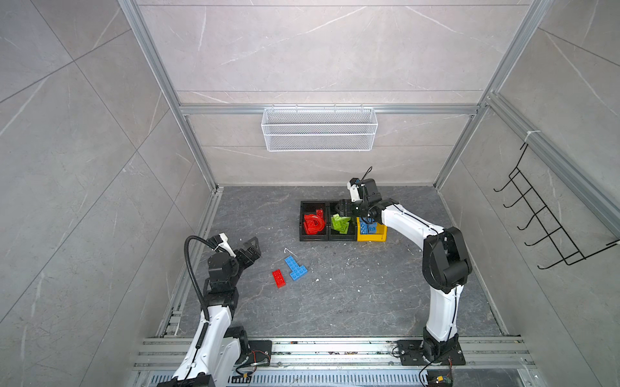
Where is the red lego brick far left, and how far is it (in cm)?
(279, 279), 89.4 cm
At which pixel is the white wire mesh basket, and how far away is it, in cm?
(346, 131), 90.3 cm
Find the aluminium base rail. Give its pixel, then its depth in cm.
(314, 357), 75.0 cm
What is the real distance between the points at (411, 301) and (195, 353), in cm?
71.8
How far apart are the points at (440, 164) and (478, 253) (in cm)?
45.0
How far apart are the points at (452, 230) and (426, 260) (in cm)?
9.4
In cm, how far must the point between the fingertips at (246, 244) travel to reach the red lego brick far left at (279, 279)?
18.6
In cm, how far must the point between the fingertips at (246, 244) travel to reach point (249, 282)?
16.9
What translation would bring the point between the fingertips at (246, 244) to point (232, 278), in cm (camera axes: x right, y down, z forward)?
0.6, 7.1, -16.4
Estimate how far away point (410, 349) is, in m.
0.750
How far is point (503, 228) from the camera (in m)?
0.863
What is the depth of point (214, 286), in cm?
63.5
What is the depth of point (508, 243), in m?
0.834
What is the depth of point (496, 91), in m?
0.875
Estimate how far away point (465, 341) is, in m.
0.785
